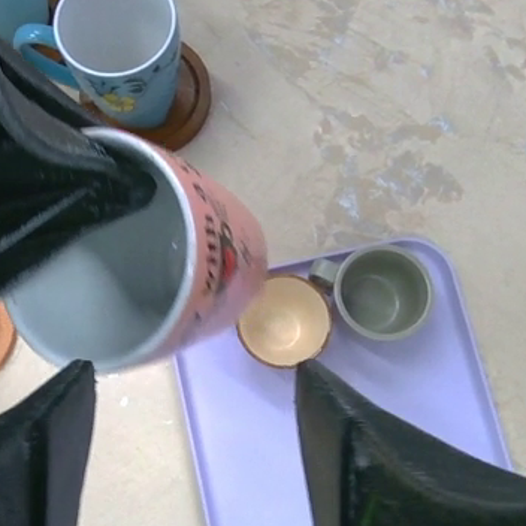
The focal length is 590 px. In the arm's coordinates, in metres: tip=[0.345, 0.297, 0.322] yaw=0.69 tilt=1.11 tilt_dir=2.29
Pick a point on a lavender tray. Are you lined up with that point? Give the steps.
Lavender tray: at (426, 378)
Spot straight below the gripper: (224, 416)
Error right in the picture: about 0.152 m
Error up in the picture: about 0.025 m
Picture right, in the arm's axes = (cos(yaw), sin(yaw)) = (cos(0.69), sin(0.69)) = (0.771, 0.637)
Picture up, in the arm's axes = (-sin(yaw), cos(yaw)) = (-0.637, 0.771)
Move = error right * picture right + error up * picture up = 0.152 * (0.771, 0.637) + 0.025 * (-0.637, 0.771) = (0.101, 0.116) m
Goal = tip + move = (0.345, 0.297) + (0.101, 0.116) = (0.446, 0.413) m
Distance to move = sqrt(0.101^2 + 0.116^2) = 0.154 m
Lined up (within 0.02 m)? 0.154 >= 0.02, so no
